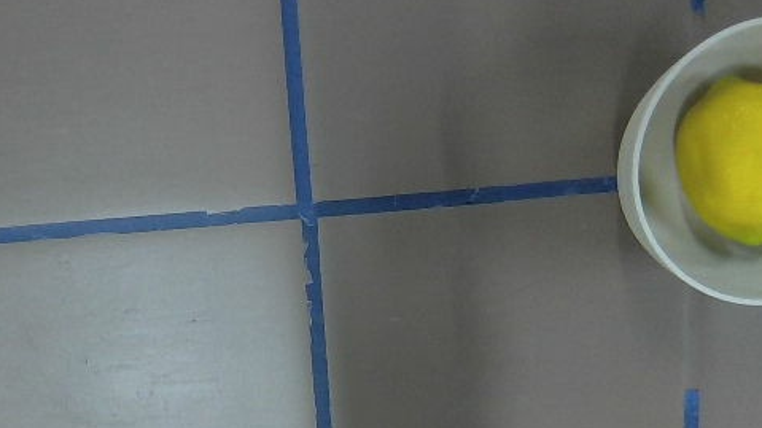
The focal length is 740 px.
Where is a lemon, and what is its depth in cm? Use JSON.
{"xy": [729, 142], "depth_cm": 40.1}
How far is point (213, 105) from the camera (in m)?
0.452
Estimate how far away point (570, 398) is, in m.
0.481
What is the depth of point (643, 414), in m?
0.483
